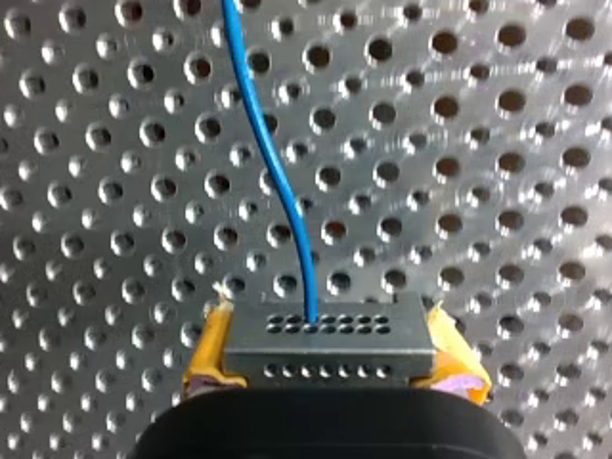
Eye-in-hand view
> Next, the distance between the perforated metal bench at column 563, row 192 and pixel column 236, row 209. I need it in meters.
0.112 m
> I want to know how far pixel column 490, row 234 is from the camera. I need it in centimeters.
19.7 cm
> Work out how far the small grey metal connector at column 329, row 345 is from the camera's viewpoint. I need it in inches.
4.7 in
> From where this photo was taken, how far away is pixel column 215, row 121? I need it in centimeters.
20.1 cm
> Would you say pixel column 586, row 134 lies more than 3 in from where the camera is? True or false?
True
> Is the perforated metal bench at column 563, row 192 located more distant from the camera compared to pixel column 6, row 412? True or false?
False
